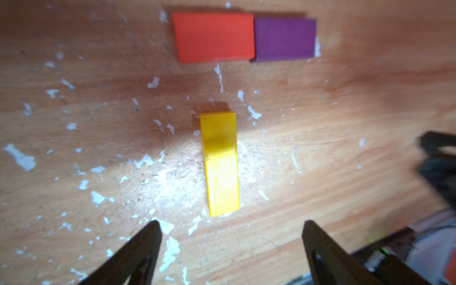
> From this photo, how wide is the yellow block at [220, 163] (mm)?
30 mm
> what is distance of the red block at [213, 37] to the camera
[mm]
118 mm
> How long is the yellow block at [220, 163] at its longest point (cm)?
9 cm
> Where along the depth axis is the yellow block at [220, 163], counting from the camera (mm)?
141 mm
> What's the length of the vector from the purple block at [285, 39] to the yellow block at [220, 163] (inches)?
4 in
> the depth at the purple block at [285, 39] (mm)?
135 mm
